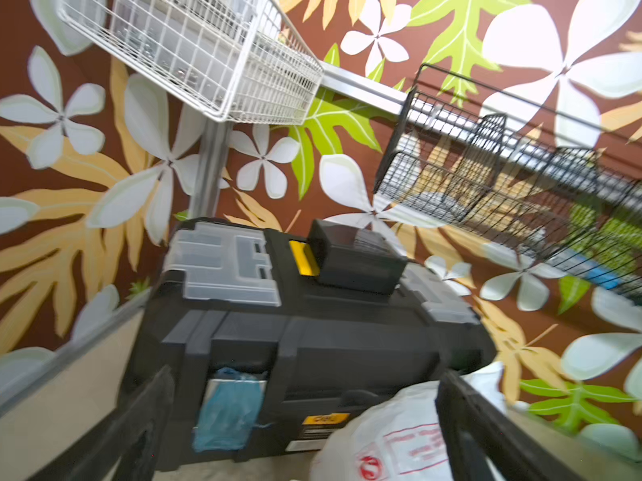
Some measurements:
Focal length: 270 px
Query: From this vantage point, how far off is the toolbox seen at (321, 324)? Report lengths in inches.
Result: The camera is 9.6 in from the toolbox seen at (321, 324).
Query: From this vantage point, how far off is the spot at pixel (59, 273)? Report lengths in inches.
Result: The camera is 11.9 in from the spot at pixel (59, 273).
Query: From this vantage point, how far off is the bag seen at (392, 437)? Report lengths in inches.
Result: The camera is 9.2 in from the bag seen at (392, 437).
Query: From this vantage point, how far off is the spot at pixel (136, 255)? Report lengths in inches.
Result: The camera is 16.6 in from the spot at pixel (136, 255).
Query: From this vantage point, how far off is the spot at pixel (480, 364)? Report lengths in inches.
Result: The camera is 12.8 in from the spot at pixel (480, 364).
